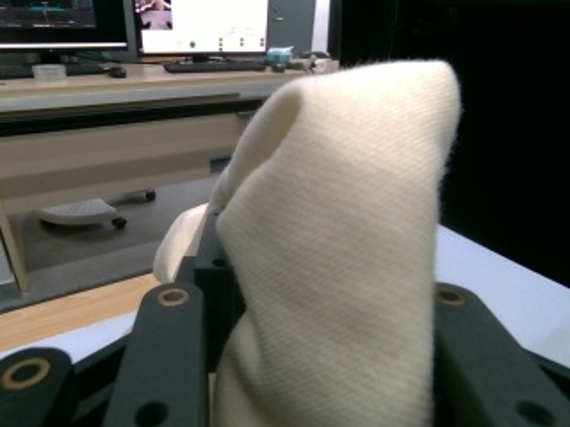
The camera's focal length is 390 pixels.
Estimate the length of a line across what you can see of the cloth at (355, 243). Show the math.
True size ≈ 3.7 cm
Opposite edges: (221, 243), (435, 243)
Size in pixels = 435 − 221 = 214 px
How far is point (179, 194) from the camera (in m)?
2.301
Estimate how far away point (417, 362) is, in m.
0.061
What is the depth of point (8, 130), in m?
0.962
